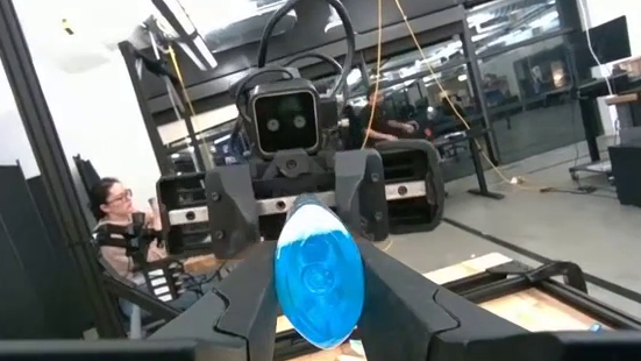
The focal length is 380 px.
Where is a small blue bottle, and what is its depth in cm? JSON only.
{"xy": [318, 264], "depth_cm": 8.6}
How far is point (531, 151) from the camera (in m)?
4.591
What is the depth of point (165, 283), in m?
1.806
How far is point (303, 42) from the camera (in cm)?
409.0
